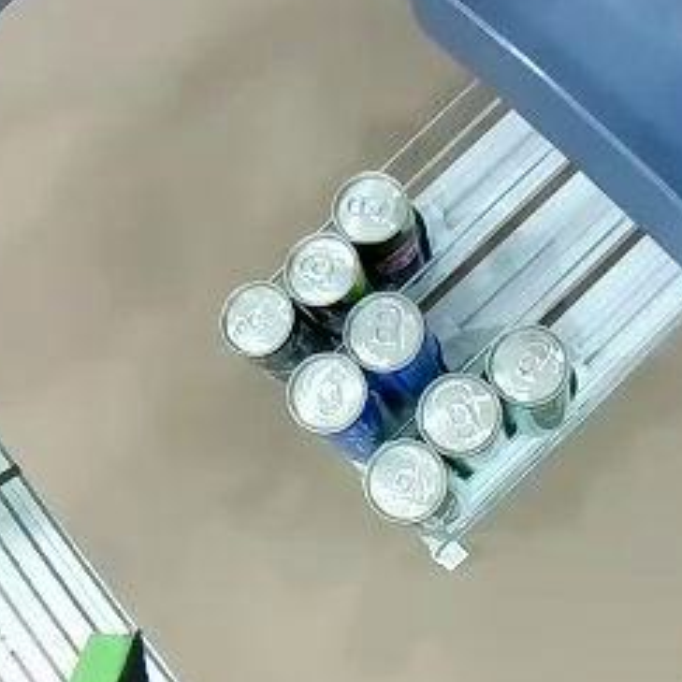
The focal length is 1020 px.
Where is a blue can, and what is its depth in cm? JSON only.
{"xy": [391, 341], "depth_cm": 63.4}
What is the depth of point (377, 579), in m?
0.750
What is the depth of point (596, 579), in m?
0.722
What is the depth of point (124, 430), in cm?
80.6
